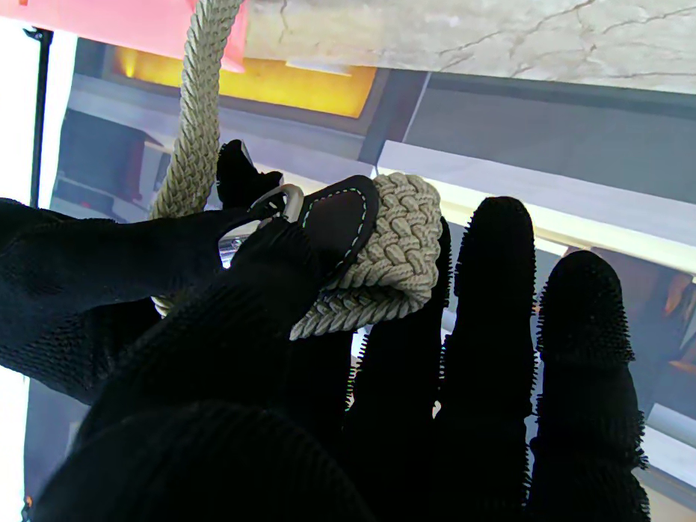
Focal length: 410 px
sensor-to-braid near <396, 244> distance: 98 mm
depth of the spot at pixel <411, 240>: 99 mm
camera-to-spot at pixel <591, 420> distance: 101 mm
est. distance the spot at pixel <591, 420> to the braid near <396, 244>: 68 mm
